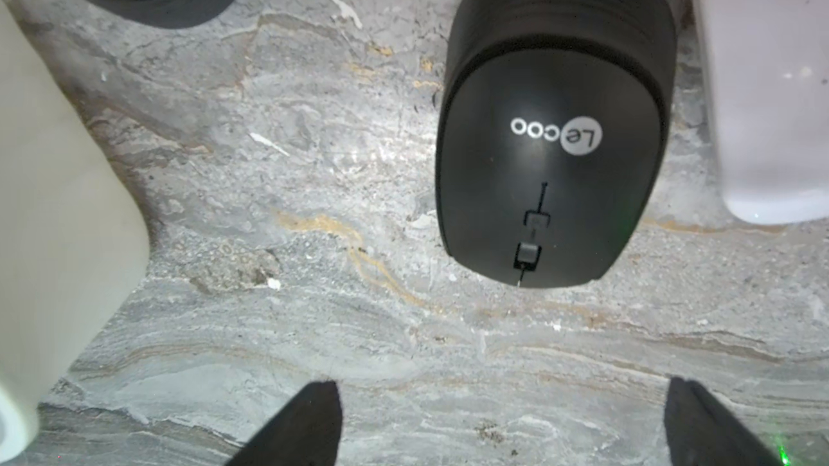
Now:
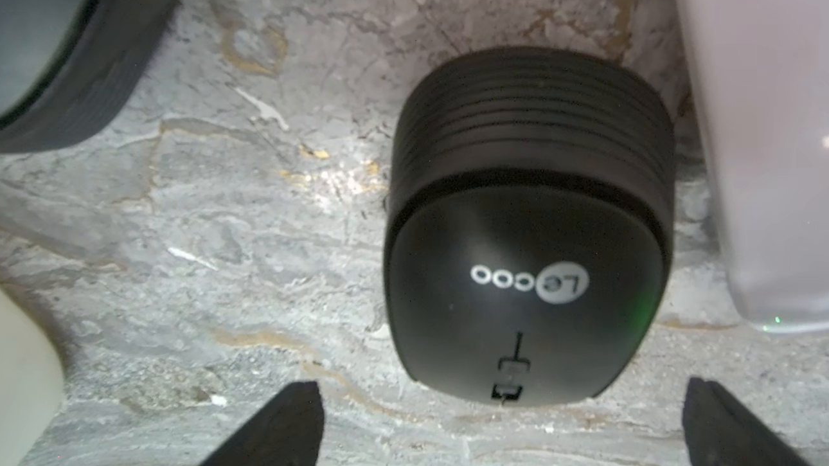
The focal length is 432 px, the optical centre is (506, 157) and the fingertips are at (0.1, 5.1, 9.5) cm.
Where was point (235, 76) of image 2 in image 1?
out of view
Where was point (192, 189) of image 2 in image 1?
[277, 79]
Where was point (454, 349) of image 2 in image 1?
[488, 206]
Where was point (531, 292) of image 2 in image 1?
[556, 143]
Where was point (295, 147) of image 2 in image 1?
[366, 44]
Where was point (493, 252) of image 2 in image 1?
[529, 105]
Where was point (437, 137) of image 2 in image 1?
[488, 17]
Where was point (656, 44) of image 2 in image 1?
out of view
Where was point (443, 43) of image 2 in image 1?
out of view
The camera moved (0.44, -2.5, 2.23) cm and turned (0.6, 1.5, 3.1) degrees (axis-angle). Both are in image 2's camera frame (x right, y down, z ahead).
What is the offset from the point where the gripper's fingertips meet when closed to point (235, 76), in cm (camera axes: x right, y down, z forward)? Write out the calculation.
Same point in image 1: out of view, so can't triangulate
Depth by eye ≈ 9.5 cm
Right of the camera = (x - centre x) · depth / focal length = (235 - 506) · 9.5 / 432 = -6.0 cm
Down from the camera = (y - centre y) · depth / focal length = (76 - 157) · 9.5 / 432 = -1.8 cm
Offset = (right, down, depth) - fingertips = (-6.0, -1.8, 9.5) - (0.1, 5.1, 9.5) = (-6.1, -6.9, 0.0) cm
If I closed now, would that point be between the fingertips? no
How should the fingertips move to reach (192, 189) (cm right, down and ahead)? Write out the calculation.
Same point in image 1: (277, 79)
Lens distortion: small
With the camera's turn undone = (277, 79) rotated by (-0.6, -1.5, -3.1) degrees = (259, 96)
Shift in y = 96 - 189 = -93 px
Pixels from centre = 96 - 157 = -61 px
Depth = (focal length · move down - pixels from centre · move ahead) / shift = (432 · (-2.5) - (-61) · 2.23) / (-93) = (-1080 - (-136.03)) / (-93) = -943.97 / (-93) = 10.2 cm
Right of the camera = (x - centre x) · depth / focal length = (192 - 506) · 10.2 / 432 = -7.4 cm
Down from the camera = (y - centre y) · depth / focal length = (189 - 157) · 10.2 / 432 = 0.8 cm
Offset = (right, down, depth) - fingertips = (-7.4, 0.8, 10.2) - (0.1, 5.1, 9.5) = (-7.5, -4.3, 0.7) cm
If I closed now, would that point be between the fingertips? no
